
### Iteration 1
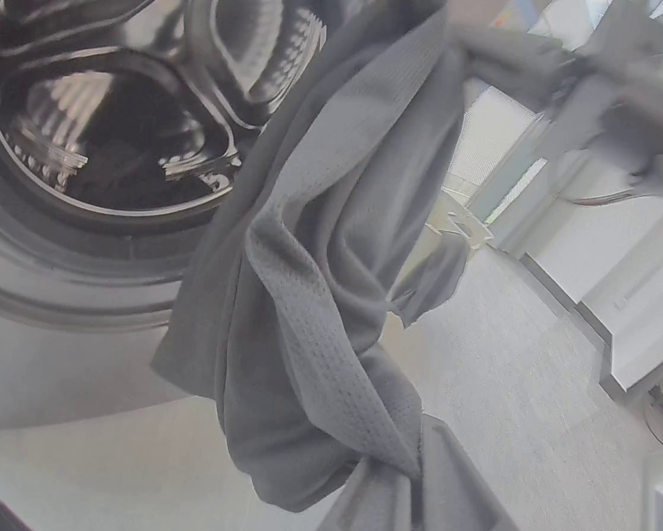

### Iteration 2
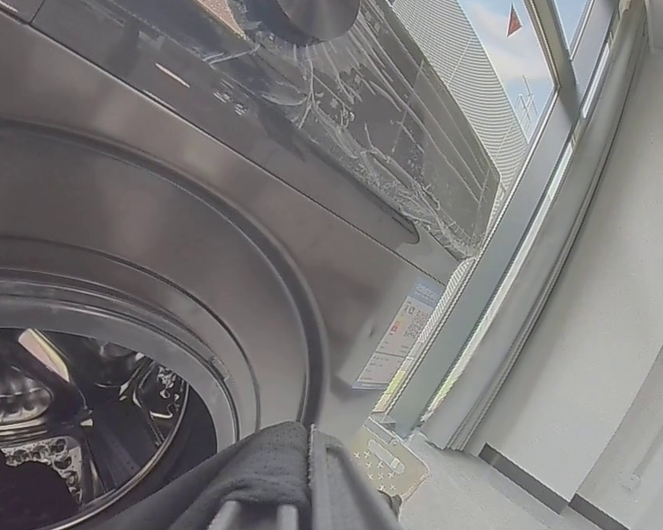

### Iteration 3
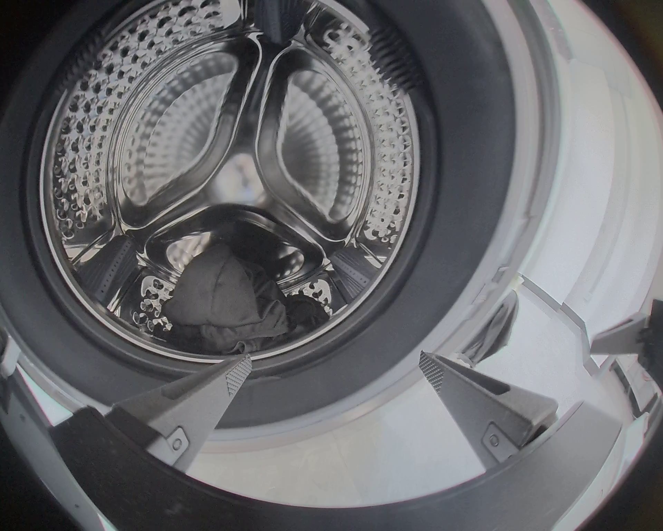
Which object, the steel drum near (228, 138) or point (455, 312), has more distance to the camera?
The steel drum near (228, 138).
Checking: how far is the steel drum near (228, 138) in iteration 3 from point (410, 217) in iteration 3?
27.1 cm.
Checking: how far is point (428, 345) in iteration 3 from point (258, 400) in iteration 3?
16.3 cm.
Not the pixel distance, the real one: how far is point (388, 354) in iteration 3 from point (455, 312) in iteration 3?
6.1 cm.
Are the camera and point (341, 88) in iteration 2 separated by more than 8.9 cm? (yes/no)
Yes.
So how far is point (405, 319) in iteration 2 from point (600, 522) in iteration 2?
265.7 cm.
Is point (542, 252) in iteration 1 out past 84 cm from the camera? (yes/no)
Yes.
